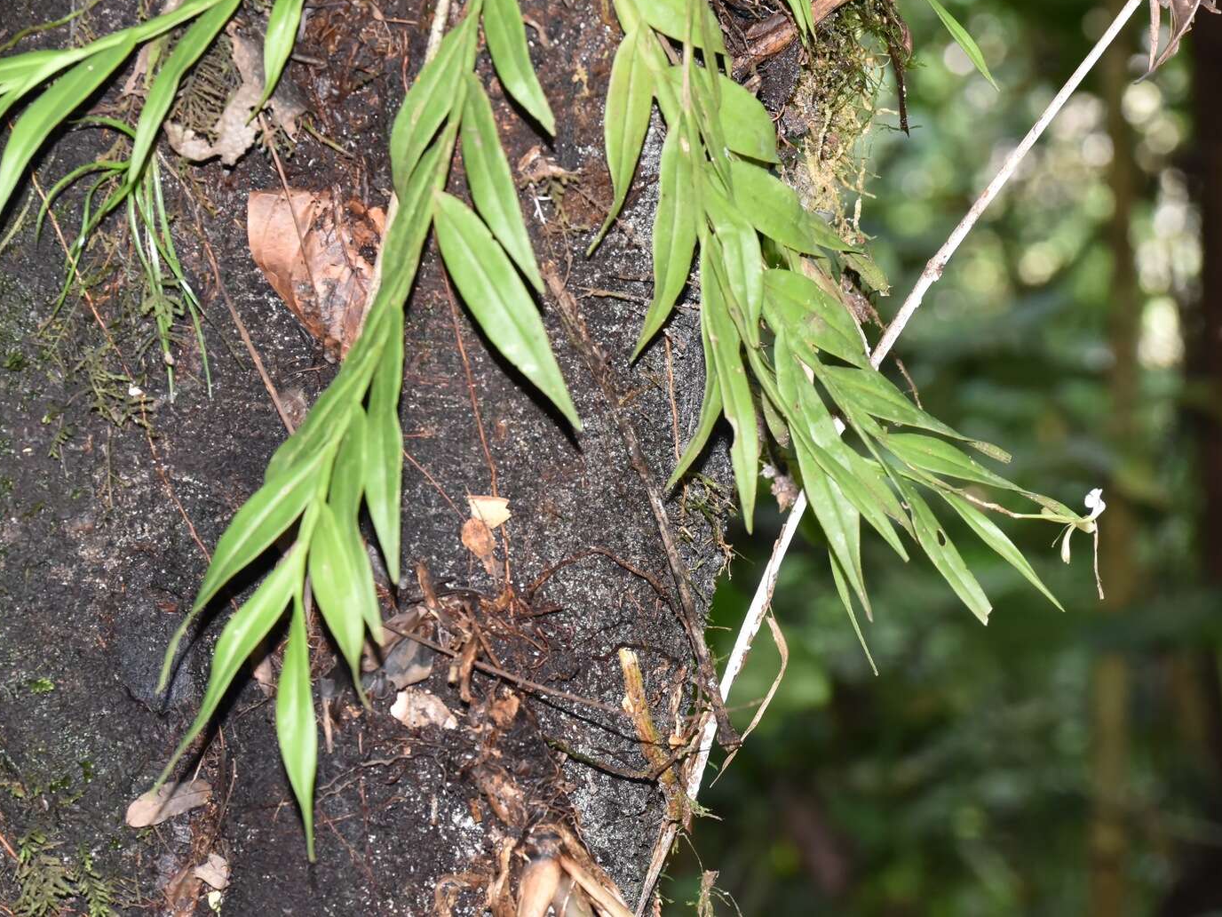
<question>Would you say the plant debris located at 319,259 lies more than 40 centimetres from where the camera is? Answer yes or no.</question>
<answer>yes</answer>
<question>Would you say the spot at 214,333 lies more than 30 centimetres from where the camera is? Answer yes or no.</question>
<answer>yes</answer>
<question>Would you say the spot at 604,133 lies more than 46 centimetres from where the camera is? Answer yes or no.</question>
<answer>yes</answer>
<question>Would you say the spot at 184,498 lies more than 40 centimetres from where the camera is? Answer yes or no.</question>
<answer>yes</answer>
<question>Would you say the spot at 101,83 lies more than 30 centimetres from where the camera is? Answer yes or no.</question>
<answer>yes</answer>
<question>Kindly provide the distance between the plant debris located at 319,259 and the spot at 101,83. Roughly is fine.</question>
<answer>Roughly 7 centimetres.</answer>
